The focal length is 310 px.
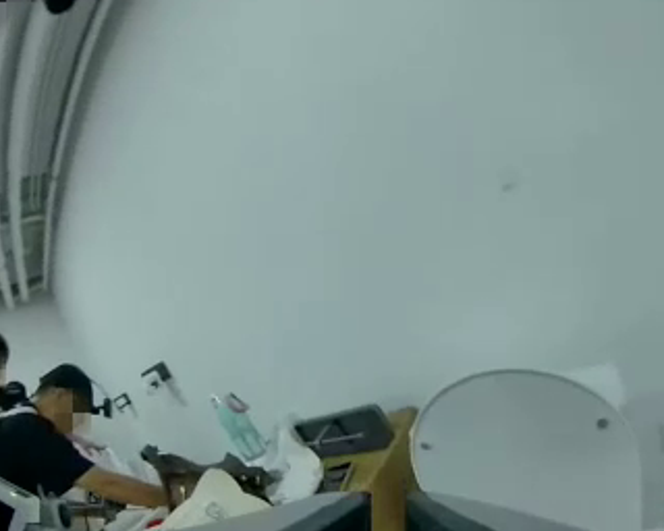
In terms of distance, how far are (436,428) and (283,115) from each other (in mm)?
770

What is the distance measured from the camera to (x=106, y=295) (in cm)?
176.8

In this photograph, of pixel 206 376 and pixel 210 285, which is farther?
pixel 206 376

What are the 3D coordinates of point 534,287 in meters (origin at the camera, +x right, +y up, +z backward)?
(0.376, -0.028, -0.516)

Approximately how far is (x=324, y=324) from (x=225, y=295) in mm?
418

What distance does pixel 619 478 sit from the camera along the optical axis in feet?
0.84

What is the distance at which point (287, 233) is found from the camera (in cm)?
84.0

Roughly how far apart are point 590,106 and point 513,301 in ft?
1.24

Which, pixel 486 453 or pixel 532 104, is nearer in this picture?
pixel 486 453

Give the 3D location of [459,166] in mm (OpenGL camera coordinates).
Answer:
(233, 192, -563)

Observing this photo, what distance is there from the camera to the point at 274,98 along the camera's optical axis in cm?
77.8

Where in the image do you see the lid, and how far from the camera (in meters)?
(523, 446), 0.348 meters

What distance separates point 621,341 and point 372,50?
75.6 centimetres

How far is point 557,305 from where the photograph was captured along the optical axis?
1.619ft

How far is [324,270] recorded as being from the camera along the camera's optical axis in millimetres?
794

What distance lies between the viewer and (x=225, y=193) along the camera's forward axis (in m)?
0.95

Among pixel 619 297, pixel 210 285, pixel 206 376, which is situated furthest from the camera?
pixel 206 376

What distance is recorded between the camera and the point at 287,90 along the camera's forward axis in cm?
75.1
